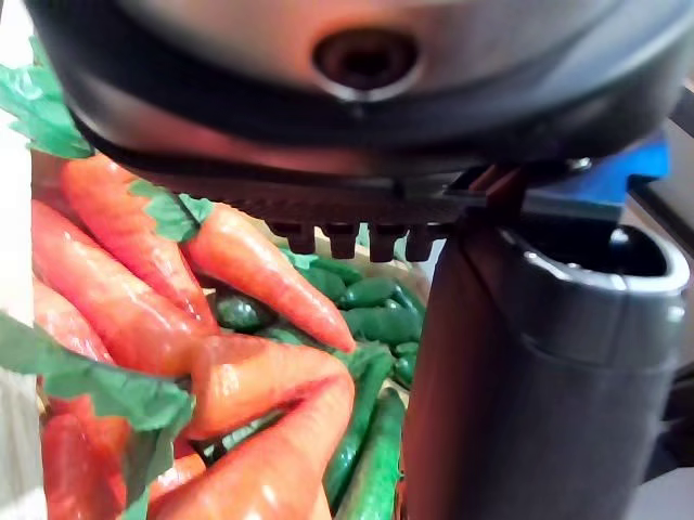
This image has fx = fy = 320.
> Figure out whether the point at (230, 356) or the point at (135, 381) is nearer the camera.
the point at (135, 381)
> Depth check: is the point at (377, 432) in front of the point at (581, 81) from the camera's point of view? (yes/no)
no
> What is the distance between the point at (581, 81) and the point at (602, 482), measured point to point?
5.8 cm
> depth of the point at (672, 77)
4.4 cm
> So how far away from us is the point at (602, 482) in this picture?
4.8 cm
> What's the distance to the point at (462, 359) from the camera position?
5.6 cm
> How far off is the point at (672, 77) from the point at (462, 359)?
5.2 cm
